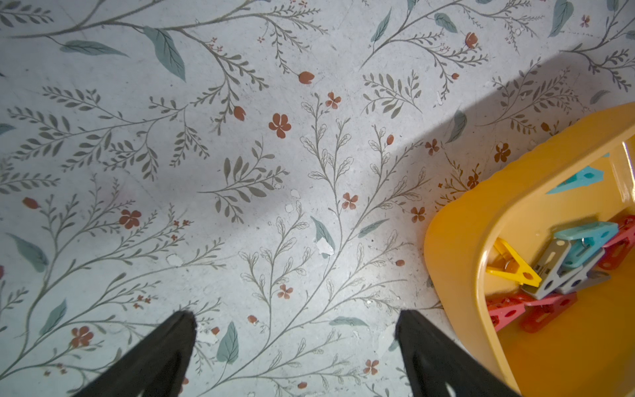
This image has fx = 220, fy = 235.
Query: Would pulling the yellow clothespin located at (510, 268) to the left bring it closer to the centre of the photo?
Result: yes
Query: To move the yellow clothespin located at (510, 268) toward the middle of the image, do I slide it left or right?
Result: left
